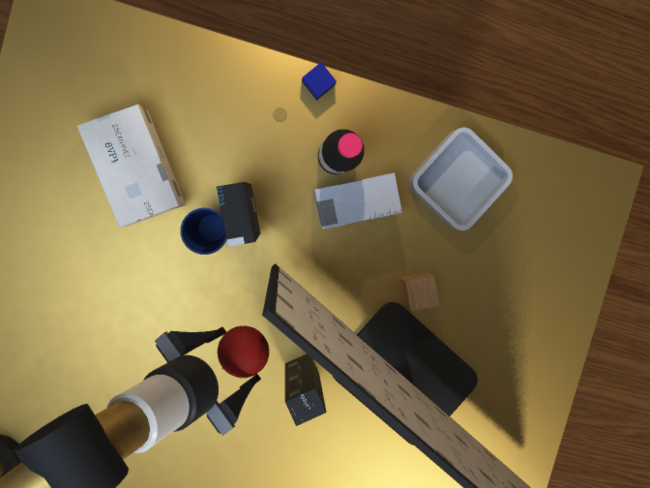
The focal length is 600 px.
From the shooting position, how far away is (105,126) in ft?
2.979

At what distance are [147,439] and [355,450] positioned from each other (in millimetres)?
544

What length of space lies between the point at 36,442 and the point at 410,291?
24.27 inches

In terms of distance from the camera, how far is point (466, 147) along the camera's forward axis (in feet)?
3.309

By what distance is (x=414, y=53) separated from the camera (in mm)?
1797

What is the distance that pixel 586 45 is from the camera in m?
1.828

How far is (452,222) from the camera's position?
0.986m

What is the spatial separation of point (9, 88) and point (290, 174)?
451 millimetres

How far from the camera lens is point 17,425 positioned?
3.286 feet

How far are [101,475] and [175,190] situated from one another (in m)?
0.525

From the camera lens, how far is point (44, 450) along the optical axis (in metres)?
0.486

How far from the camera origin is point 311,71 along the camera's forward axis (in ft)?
3.107

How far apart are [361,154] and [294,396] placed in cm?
35.0

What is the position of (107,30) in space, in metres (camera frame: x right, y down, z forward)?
(-0.339, -0.333, 0.960)

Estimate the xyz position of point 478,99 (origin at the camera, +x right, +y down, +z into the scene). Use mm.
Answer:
(469, -442, 1821)

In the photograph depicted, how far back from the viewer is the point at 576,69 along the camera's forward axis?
6.012 feet

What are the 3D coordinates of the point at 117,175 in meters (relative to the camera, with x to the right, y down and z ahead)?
(-0.308, -0.102, 0.915)
